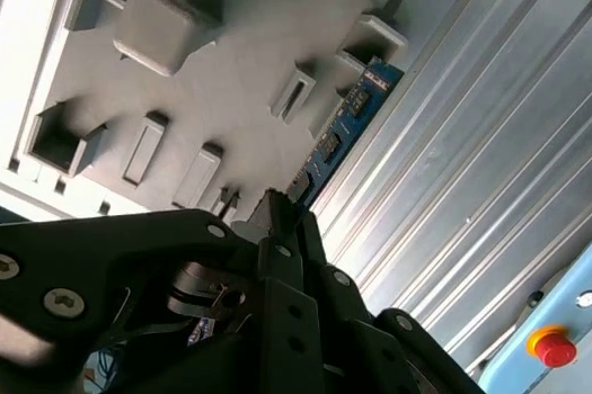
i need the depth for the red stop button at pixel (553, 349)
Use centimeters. 37.4 cm
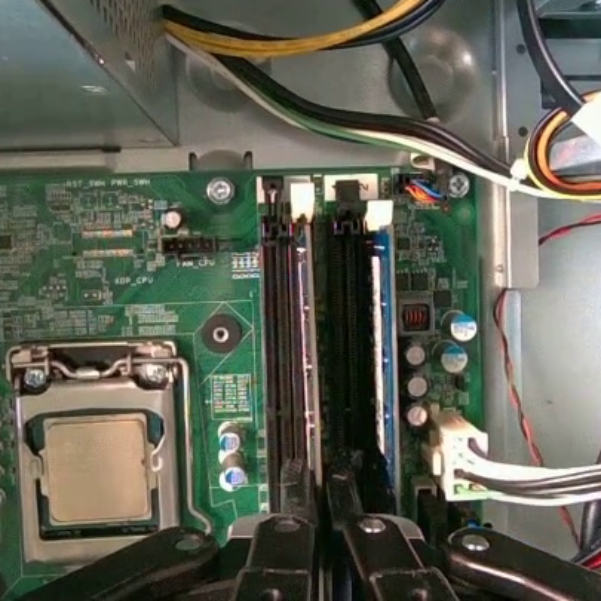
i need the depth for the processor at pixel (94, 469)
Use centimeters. 17.3 cm
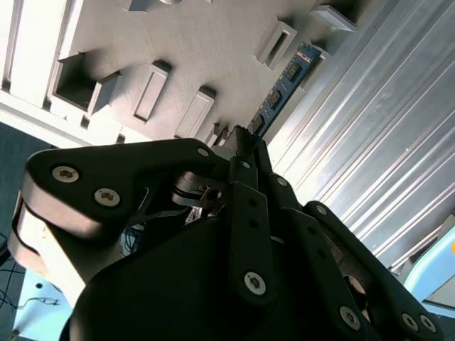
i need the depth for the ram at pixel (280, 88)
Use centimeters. 15.4 cm
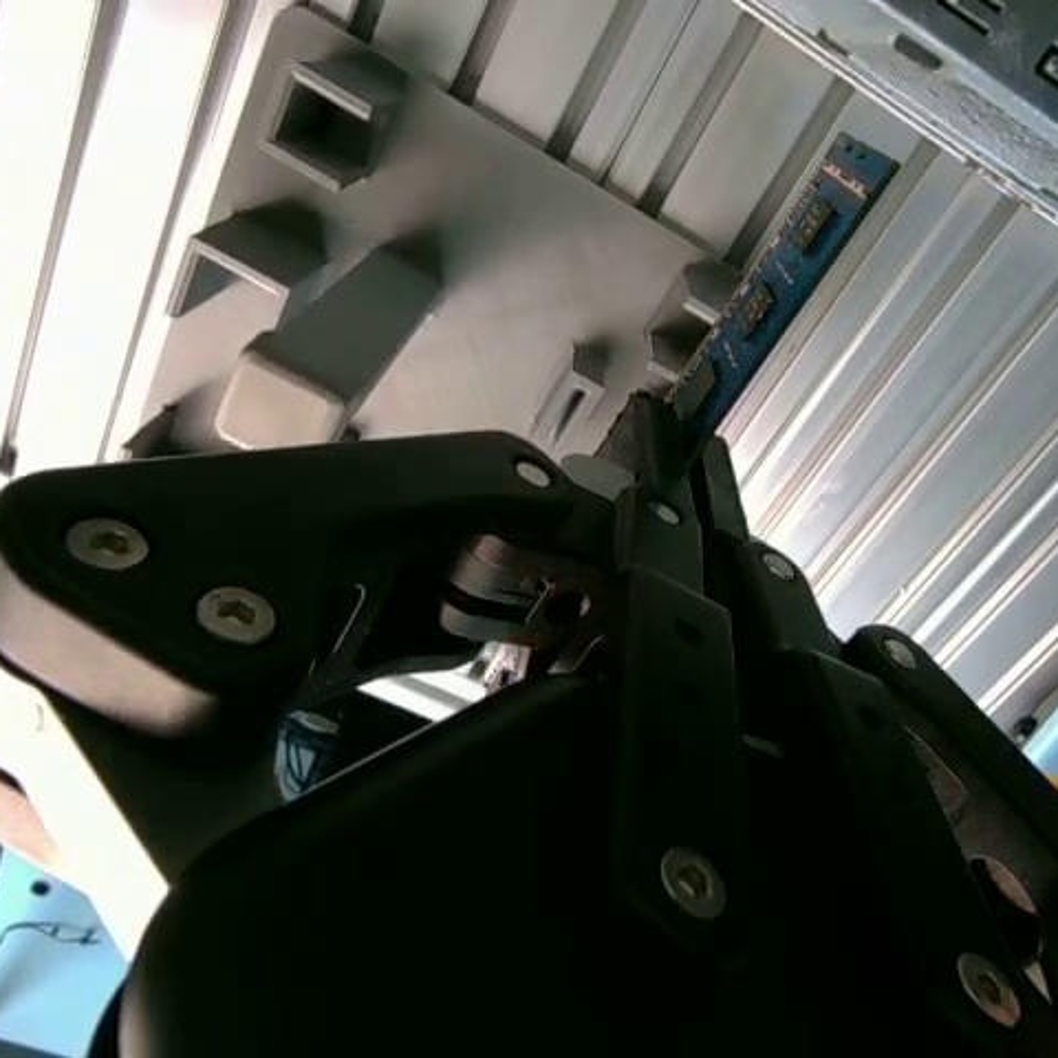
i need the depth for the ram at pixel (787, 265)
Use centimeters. 15.1 cm
